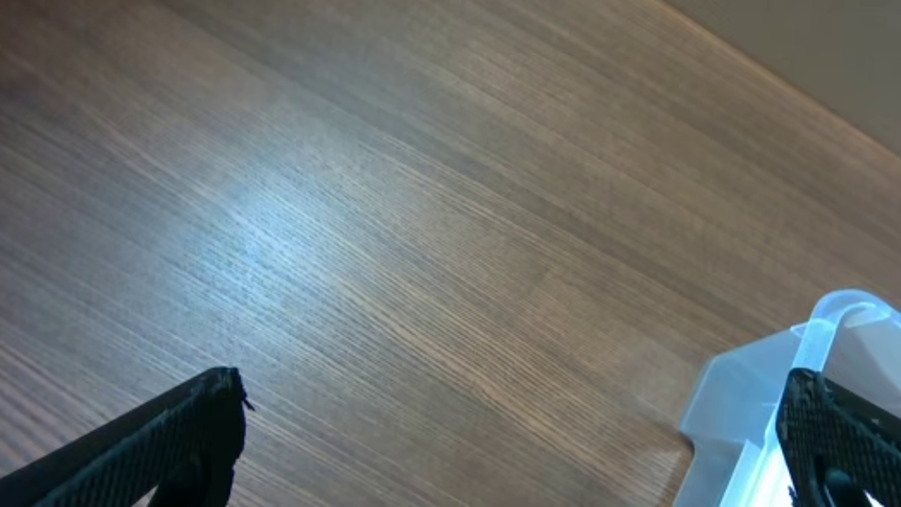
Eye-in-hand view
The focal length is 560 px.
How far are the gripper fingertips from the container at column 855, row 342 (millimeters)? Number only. 288
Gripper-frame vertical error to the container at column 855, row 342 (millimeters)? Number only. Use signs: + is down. 135
